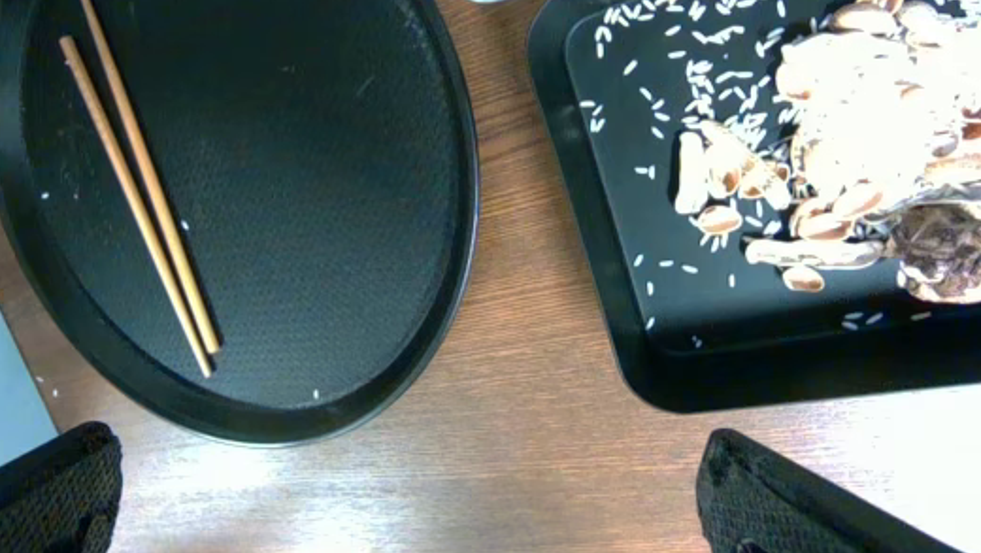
1. The round tray at (x=291, y=72): how do the jaws need to move on all three axes to get there? Roughly is fine.
left 7cm, then up 1cm, then forward 27cm
2. How far must the jaws travel forward to reach the level of the black rectangular tray at (x=744, y=346)? Roughly is fine.
approx. 17cm
3. Sideways distance, fingertips to the black rectangular tray at (x=744, y=346)? Roughly is fine.
right 16cm
